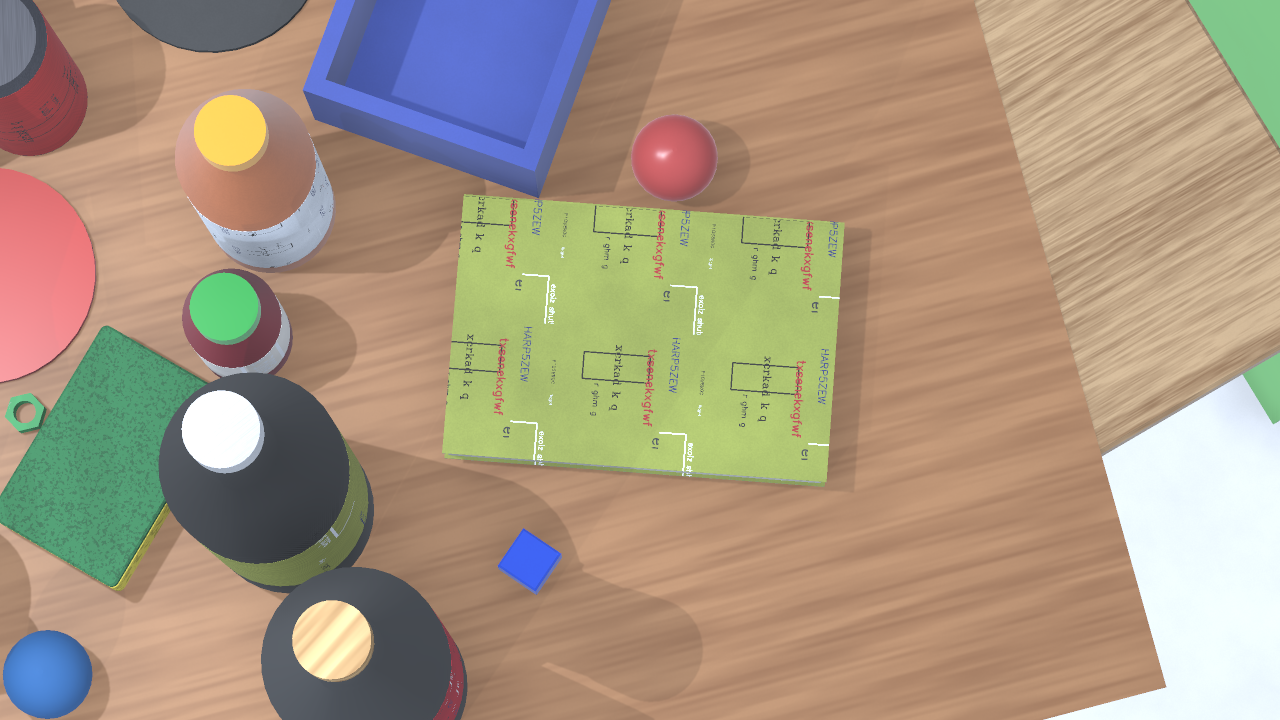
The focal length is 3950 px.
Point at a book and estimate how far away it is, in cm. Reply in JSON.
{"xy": [644, 340], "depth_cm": 179.6}
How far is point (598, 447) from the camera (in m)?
1.789
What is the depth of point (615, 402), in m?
1.792
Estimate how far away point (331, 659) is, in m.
1.495
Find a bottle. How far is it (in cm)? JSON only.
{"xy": [361, 652], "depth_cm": 149.6}
